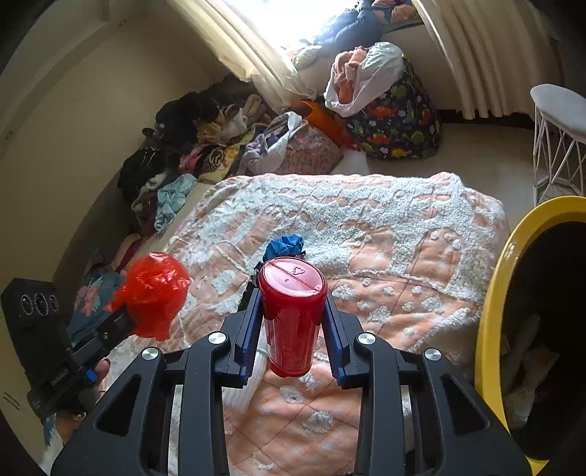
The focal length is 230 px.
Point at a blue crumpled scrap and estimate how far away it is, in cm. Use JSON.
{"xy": [284, 245], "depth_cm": 27.9}
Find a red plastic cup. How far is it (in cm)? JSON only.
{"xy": [291, 314], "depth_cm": 9.7}
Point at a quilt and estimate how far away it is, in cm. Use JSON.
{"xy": [384, 256], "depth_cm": 23.6}
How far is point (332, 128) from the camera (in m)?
1.43
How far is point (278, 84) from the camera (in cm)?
134.9
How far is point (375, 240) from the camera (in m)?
0.26
